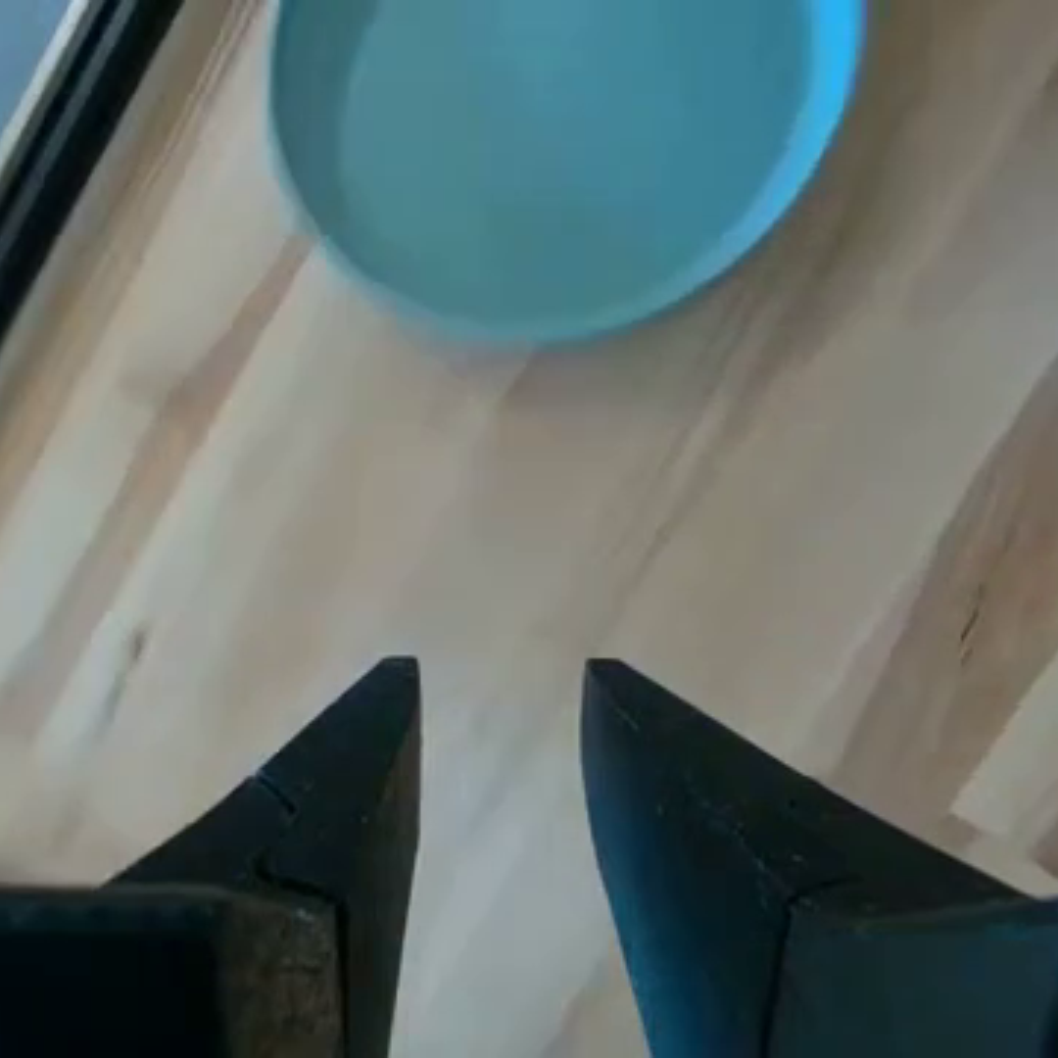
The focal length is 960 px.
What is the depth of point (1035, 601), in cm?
27.4
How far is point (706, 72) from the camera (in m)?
0.303
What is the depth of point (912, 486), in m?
0.284
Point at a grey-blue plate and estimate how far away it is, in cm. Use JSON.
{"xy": [553, 148], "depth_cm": 31.5}
